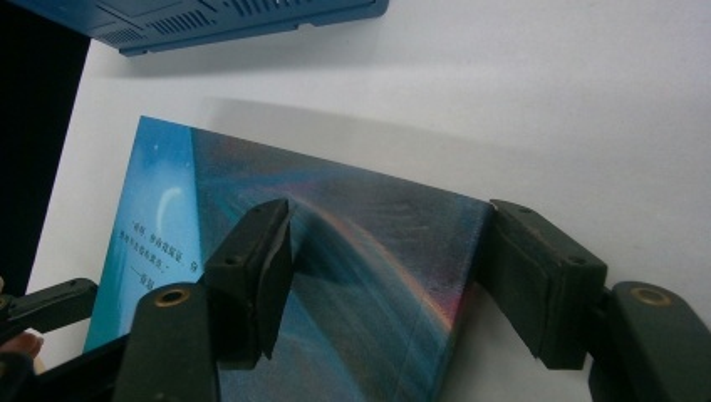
<question>At what distance from the camera does the point at (213, 109) appear (mm)?</question>
<answer>About 202 mm.</answer>
<question>i need the depth for the point at (584, 278)
Report lengths in mm.</question>
<answer>About 61 mm.</answer>
<question>When you look at this photo, can you tell me which of the two, the point at (705, 263) or the point at (537, 97), is positioned farther away from the camera that took it?</question>
<answer>The point at (537, 97).</answer>
